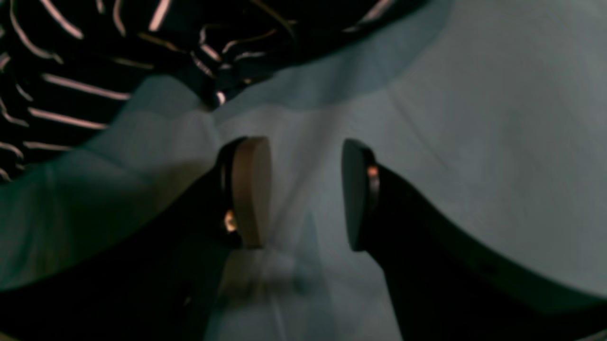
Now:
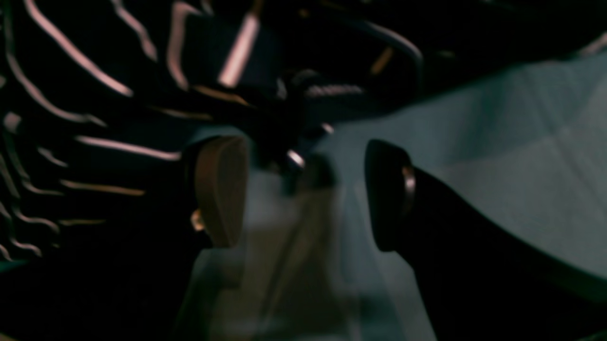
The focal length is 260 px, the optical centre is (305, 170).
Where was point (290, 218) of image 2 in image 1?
[213, 143]
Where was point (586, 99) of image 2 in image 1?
[412, 64]
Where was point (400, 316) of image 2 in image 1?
[284, 210]
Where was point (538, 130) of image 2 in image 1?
[381, 83]
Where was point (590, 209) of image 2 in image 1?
[406, 136]
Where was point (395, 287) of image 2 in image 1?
[283, 190]
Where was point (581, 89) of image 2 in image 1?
[410, 57]
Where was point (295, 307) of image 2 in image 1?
hidden
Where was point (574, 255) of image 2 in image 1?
[393, 165]
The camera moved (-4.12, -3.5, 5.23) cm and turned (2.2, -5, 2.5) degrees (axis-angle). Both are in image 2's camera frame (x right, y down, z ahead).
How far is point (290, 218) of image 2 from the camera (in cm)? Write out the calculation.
In image 1: (213, 143)
Lens distortion: small
Without the rotation = (213, 143) rotated by (-2.2, 5, -2.5) degrees = (237, 157)
Disparity in y = 157 - 218 = -61 px
Pixels from centre = 157 - 170 = -13 px
Depth = (focal length × move down - pixels from centre × move ahead) / disparity = (260 × (-3.5) - (-13) × 5.23) / (-61) = (-910 - (-67.99)) / (-61) = -842.01 / (-61) = 13.8 cm
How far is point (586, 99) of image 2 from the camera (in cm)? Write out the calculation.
In image 1: (412, 64)
Lens distortion: too large to triangulate
Depth ≈ 11.1 cm
